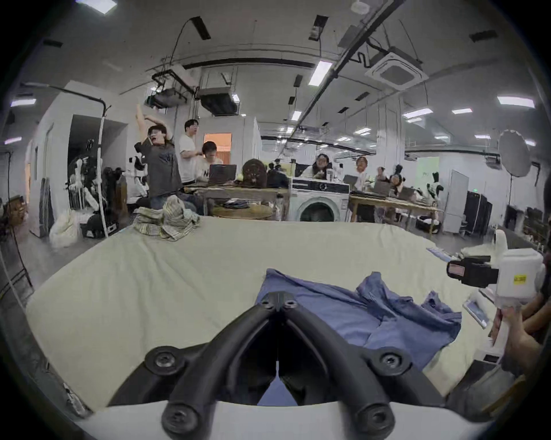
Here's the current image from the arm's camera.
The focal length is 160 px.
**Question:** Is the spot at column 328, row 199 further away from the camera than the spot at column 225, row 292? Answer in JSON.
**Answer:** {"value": true}

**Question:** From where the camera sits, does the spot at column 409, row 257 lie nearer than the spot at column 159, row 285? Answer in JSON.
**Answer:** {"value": false}

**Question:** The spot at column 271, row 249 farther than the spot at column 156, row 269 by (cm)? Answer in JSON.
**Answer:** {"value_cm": 25.5}

